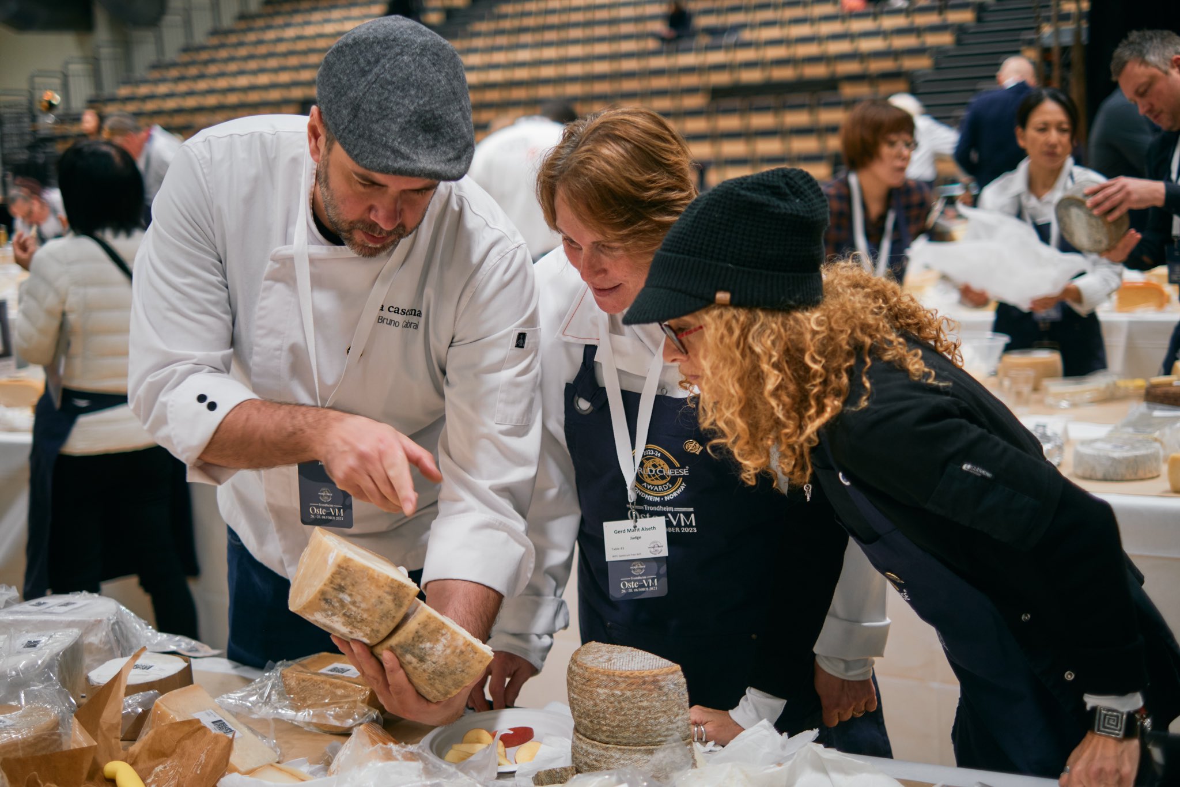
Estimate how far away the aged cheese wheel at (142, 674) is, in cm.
133.2
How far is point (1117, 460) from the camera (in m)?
2.135
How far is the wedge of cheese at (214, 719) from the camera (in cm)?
117.7
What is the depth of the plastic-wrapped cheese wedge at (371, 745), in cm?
110.0
